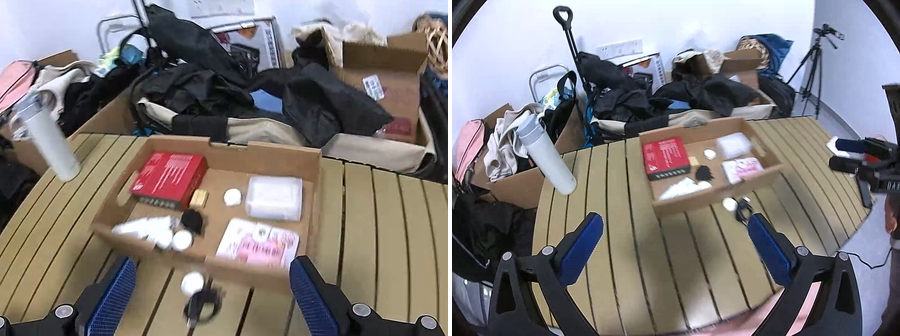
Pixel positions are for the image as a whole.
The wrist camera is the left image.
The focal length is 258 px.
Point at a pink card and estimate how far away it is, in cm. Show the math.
Position in the image: (257, 244)
Opposite edges: (222, 236), (296, 252)
Size in pixels = sqrt((296 - 222)^2 + (252 - 236)^2) = 76 px
Actual size: about 10.6 cm
Depth = focal length * actual size / size in pixels = 258 * 10.6 / 76 = 36.0 cm
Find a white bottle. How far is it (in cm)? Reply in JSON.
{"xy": [50, 141], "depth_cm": 46.7}
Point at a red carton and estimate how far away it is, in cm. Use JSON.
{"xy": [172, 175], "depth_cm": 43.8}
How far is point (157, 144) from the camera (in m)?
0.48
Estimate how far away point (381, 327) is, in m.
0.06
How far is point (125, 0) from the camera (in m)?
0.82
